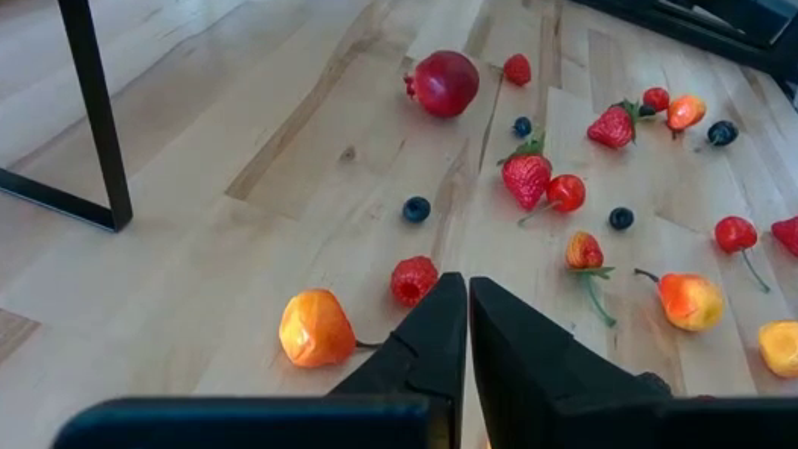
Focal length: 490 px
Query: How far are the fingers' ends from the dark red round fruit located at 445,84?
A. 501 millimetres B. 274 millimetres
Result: B
